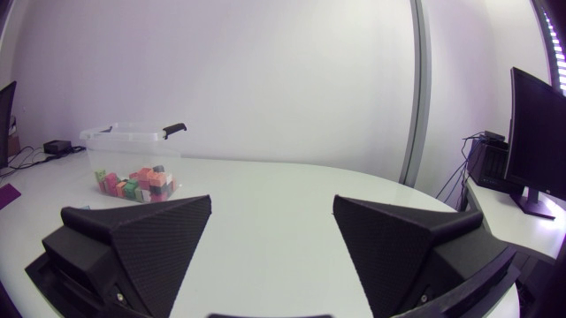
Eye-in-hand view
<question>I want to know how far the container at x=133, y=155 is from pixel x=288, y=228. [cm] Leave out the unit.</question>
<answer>37.3</answer>
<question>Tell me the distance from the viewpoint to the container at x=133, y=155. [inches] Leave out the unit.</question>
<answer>14.4</answer>
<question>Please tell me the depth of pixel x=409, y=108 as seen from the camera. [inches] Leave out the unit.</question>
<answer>31.7</answer>
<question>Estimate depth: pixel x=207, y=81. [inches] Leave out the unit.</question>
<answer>28.9</answer>
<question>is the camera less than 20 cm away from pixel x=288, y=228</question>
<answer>no</answer>
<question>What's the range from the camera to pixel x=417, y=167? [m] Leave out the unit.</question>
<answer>0.597</answer>
